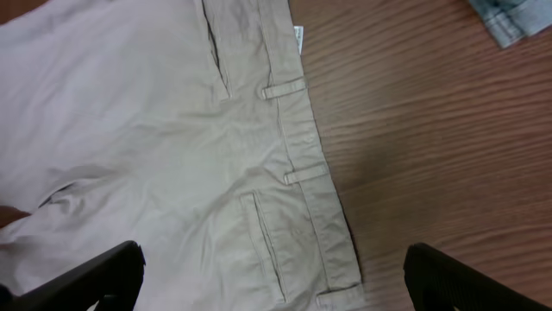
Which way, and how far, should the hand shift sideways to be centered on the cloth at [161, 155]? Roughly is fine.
left: 6 inches
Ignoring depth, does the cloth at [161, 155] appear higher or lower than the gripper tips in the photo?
higher
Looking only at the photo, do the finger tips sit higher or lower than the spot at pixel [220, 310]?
higher
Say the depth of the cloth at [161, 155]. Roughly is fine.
15 inches
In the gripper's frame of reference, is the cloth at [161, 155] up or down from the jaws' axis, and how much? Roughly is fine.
down: 4 inches
